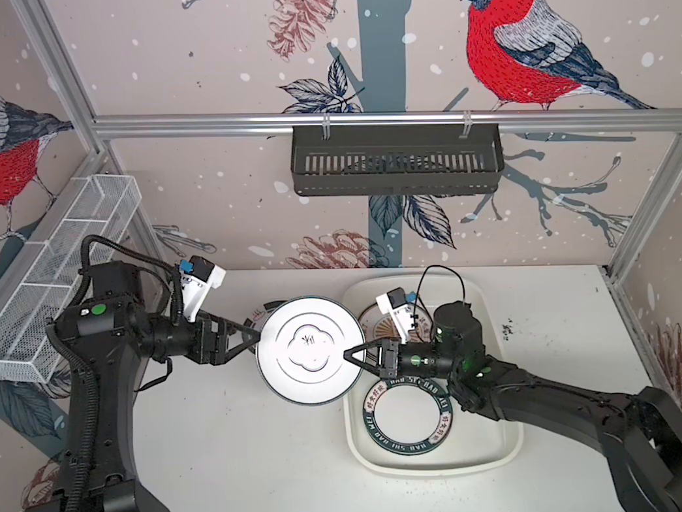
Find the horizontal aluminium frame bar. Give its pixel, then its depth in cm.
(107, 124), 94.1 cm
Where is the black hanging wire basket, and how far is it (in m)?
(325, 163), 0.955 m
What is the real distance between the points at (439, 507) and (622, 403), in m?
0.446
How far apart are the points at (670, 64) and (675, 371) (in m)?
0.624
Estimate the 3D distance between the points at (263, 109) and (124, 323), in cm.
59.6
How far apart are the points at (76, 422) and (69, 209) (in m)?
0.541
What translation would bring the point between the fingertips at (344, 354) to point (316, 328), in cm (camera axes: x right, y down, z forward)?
-4.6, -4.4, -0.2
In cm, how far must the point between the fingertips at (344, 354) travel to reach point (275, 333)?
12.0
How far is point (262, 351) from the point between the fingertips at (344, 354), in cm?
13.6
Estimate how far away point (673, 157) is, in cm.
99.8
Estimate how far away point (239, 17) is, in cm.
83.8
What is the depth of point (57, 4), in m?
0.800
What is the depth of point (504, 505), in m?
0.860
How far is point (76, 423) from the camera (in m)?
0.459
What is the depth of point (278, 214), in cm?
113.2
